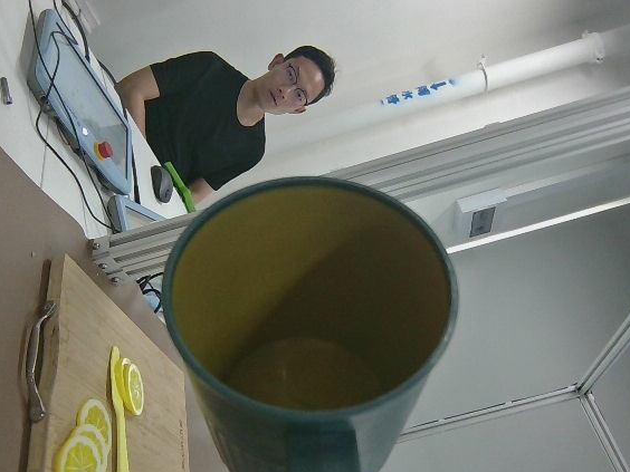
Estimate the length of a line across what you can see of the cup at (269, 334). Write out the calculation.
Actual size ≈ 6.8 cm
Endpoints: (163, 289), (416, 397)
Size in pixels = √((416 − 163)² + (397 − 289)²) = 275 px
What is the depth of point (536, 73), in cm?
257.4
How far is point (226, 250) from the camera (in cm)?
15.9
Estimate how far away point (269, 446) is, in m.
0.12
